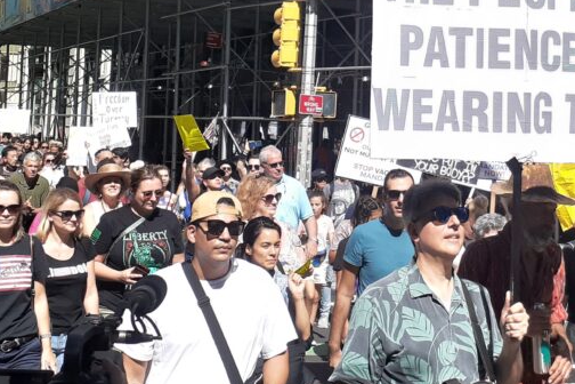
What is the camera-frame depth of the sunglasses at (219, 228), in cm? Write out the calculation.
Opposite edges: (191, 223), (245, 223)
Actual size across the view ~ 19.1 cm
Size in the image = 245 - 191 = 54 px
Focal length ~ 1070 px
Depth = focal length * actual size / size in the image = 1070 * 19.1 / 54 = 378.5 cm
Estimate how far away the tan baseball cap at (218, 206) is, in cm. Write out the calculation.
Opposite edges: (191, 209), (240, 203)
Actual size across the view ~ 16.9 cm
Size in the image = sqrt((240 - 191)**2 + (209 - 203)**2) = 49 px
Depth = focal length * actual size / size in the image = 1070 * 16.9 / 49 = 369.0 cm
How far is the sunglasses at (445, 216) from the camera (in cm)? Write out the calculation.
Opposite edges: (422, 216), (468, 213)
Actual size across the view ~ 15.5 cm
Size in the image = sqrt((468 - 422)**2 + (216 - 213)**2) = 46 px
Depth = focal length * actual size / size in the image = 1070 * 15.5 / 46 = 360.5 cm
